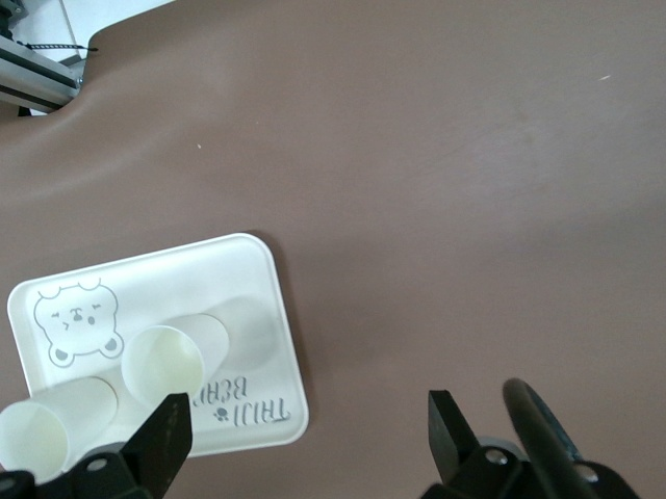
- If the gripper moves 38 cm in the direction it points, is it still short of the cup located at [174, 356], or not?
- no
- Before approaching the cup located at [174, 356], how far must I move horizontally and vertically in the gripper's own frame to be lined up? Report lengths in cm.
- You'd move 13.9 cm to the left and 6.3 cm down.
